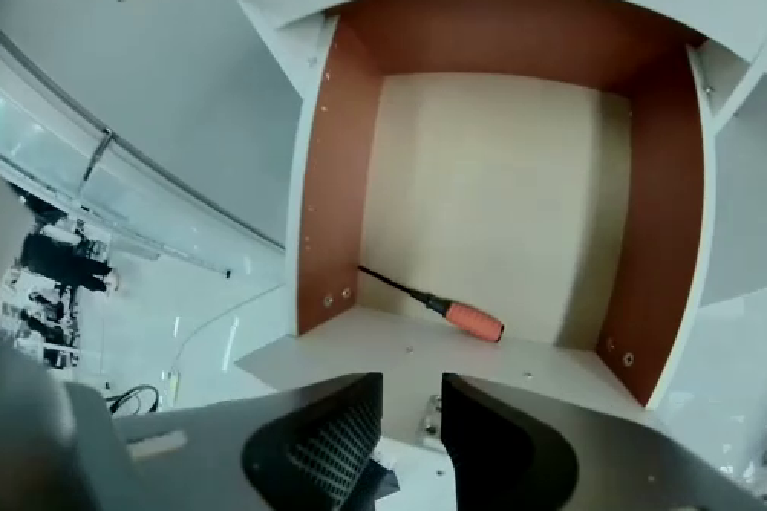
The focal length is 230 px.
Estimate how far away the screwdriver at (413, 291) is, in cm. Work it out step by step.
Actual span ≈ 15.4 cm
Edges: (364, 266), (501, 335)
Span in pixels = √((501 − 364)² + (335 − 266)²) = 153 px
Depth = focal length × actual span / span in pixels = 230 × 15.4 / 153 = 23.2 cm
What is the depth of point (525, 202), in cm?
19.3
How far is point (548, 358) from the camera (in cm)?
17.6
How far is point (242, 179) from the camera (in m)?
0.391
